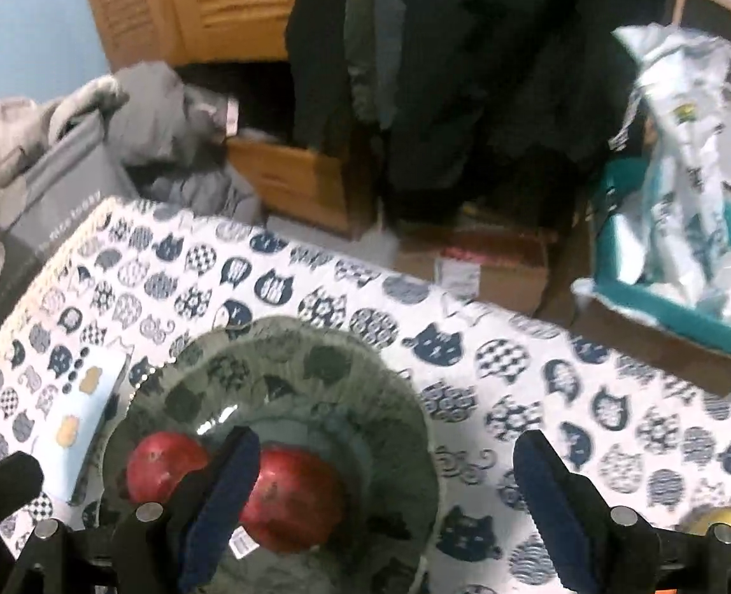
What's the distance from my viewpoint to the spot at 529,36 in meters? Round it. Answer in JSON.
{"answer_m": 0.35}
The spot at 627,286 is how far from the camera in meters? Round it. Answer in JSON.
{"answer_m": 0.35}
distance camera the spot at 382,53
In meters, please. Round it. Answer in JSON.
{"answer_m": 0.41}
Give me the depth of the spot at 235,463. In meters, please. Round it. Answer in JSON.
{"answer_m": 0.09}
Of the spot at 439,291 and the spot at 461,462, which lies nearer to the camera? Answer in JSON.
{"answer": "spot at 461,462"}
From the camera, how far is the spot at 481,4 in meters? Round it. Answer in JSON.
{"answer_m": 0.30}
